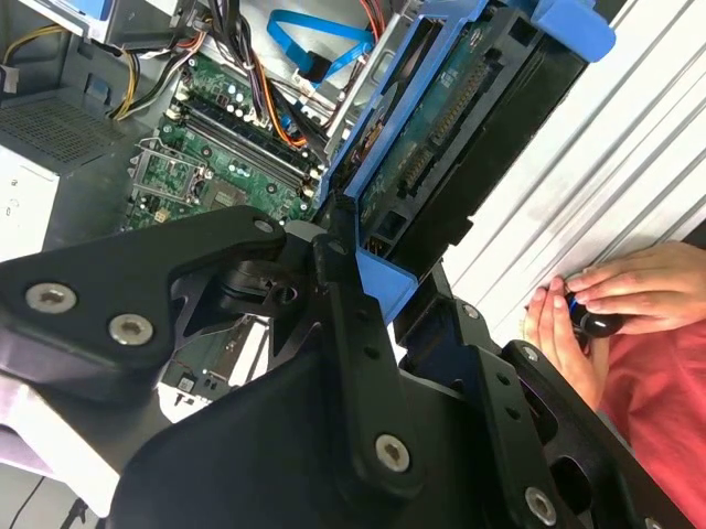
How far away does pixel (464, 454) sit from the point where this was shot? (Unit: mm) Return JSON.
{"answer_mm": 81}
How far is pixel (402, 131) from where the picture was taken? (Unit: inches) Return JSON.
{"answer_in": 5.7}
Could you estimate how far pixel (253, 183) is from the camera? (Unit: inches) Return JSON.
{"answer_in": 18.2}
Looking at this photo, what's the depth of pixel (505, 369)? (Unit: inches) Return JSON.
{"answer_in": 3.9}
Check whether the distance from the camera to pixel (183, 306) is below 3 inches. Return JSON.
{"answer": false}
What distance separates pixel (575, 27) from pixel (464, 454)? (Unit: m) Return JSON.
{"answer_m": 0.097}
